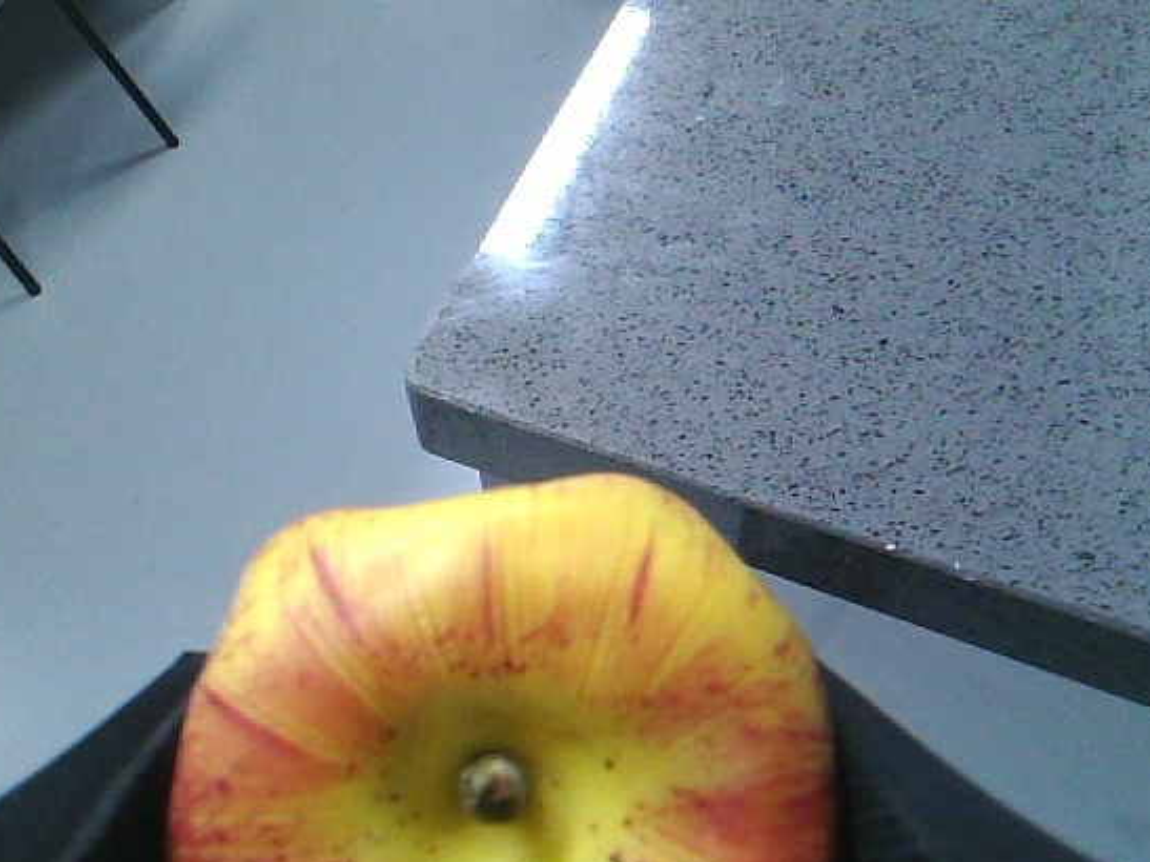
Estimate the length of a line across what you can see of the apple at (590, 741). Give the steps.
Physical size ≈ 5.7 cm
Edges: (181, 741), (831, 741)
Apparent size = 831 − 181 = 650 px
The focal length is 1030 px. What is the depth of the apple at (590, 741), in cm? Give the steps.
Depth = focal length × physical size ÷ apparent size = 1030 × 5.7 ÷ 650 = 9.0 cm
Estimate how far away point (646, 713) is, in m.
0.09
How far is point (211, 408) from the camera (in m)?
1.41
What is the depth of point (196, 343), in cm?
147.7
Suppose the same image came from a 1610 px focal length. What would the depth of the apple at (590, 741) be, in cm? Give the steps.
Depth = focal length × physical size ÷ apparent size = 1610 × 5.7 ÷ 650 = 14.1 cm
